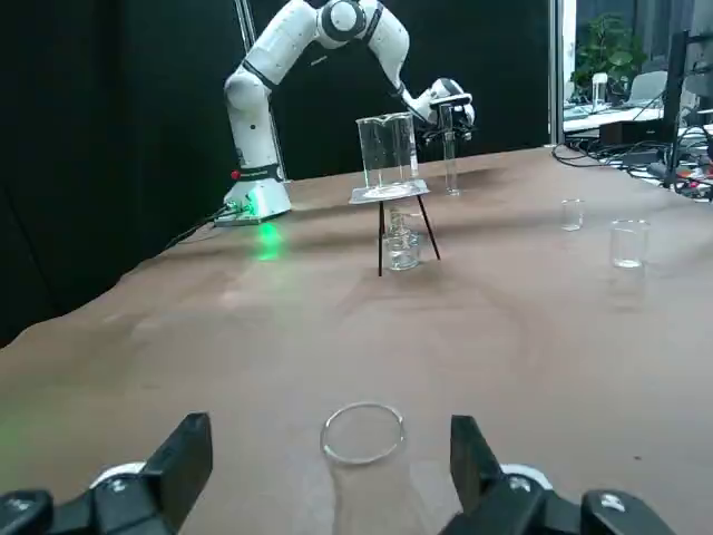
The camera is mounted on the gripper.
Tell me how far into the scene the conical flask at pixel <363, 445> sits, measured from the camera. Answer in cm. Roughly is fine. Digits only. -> 37
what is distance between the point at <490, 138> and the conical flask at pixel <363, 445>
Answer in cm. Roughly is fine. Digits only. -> 164
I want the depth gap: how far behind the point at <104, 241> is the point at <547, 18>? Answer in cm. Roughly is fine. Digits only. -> 64
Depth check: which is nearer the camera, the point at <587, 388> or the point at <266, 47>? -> point at <587, 388>
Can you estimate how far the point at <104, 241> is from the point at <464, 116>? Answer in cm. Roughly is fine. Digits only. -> 102
